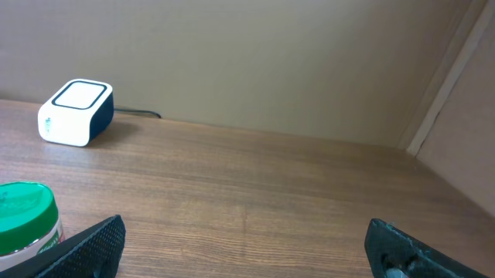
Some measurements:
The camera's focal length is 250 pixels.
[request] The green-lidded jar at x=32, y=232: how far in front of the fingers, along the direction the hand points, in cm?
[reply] roughly 8.0 cm
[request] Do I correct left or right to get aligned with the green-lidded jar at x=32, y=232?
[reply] left
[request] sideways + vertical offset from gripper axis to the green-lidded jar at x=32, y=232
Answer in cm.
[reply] 17.5 cm to the left, then 8.4 cm down
